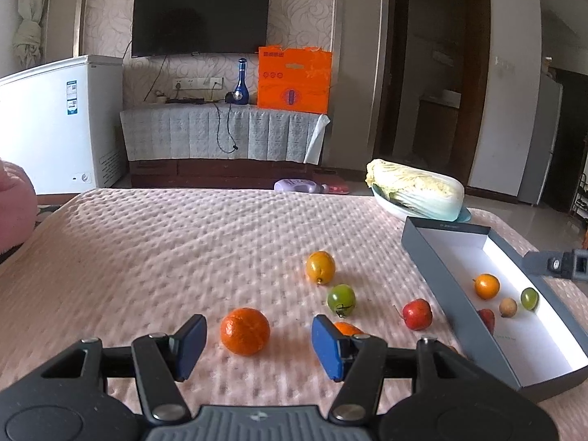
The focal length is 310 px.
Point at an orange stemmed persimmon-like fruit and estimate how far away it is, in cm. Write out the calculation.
Position in the image: (245, 326)
Opposite edges: (220, 331), (270, 331)
Span in the image = 270 - 220 = 50 px
True span ≈ 4.0 cm
Distance from the camera = focal length · true span / span in the image = 310 · 4.0 / 50 = 24.8 cm
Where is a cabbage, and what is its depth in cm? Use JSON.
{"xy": [432, 195], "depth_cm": 46.5}
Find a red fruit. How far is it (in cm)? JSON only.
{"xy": [416, 313], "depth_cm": 25.7}
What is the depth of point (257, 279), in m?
0.330
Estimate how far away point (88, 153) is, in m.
1.468
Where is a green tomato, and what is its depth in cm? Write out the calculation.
Position in the image: (341, 300)
Opposite edges: (331, 310), (352, 289)
Span in the image = √((352 - 331)² + (310 - 289)²) = 30 px
True span ≈ 2.8 cm
Distance from the camera = focal length · true span / span in the image = 310 · 2.8 / 30 = 28.9 cm
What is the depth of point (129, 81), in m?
1.808
